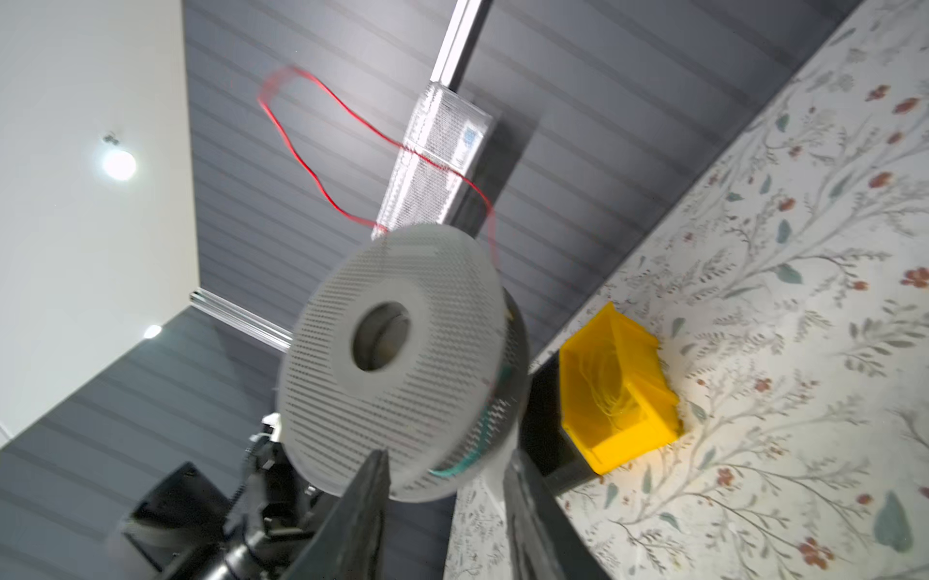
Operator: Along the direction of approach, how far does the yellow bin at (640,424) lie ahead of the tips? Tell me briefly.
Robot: Around 0.201 m to go.
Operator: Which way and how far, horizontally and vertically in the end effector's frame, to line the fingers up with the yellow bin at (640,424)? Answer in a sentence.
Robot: To center the yellow bin at (640,424) on the tool axis, the gripper moves 0.224 m to the right and 0.216 m down.
